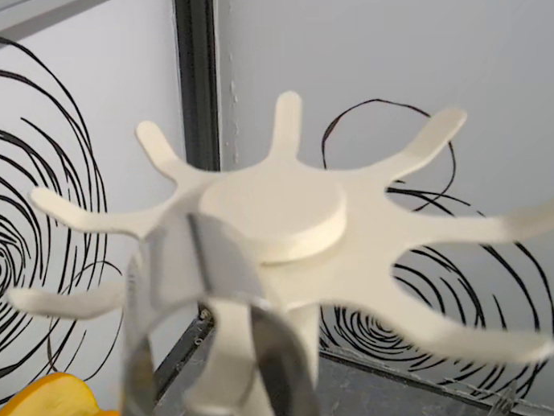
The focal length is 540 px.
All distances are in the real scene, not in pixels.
The point at <414, 105> and the point at <203, 48> are 21 centimetres apart.
The distance between the lens and the point at <14, 197> is 39 centimetres.
In the comparison between the point at <18, 408> and the point at <489, 100>, the closer to the camera is the point at <18, 408>.
The distance of the point at <311, 130> from the point at <14, 197> is about 32 centimetres.
Between the point at <203, 48> and the point at <34, 250>, the more distant from the lens is the point at <203, 48>.
The distance from the camera to the point at <414, 105> is 56 centimetres.
Seen from the camera, the point at <311, 130> lies at a depth of 60 centimetres.
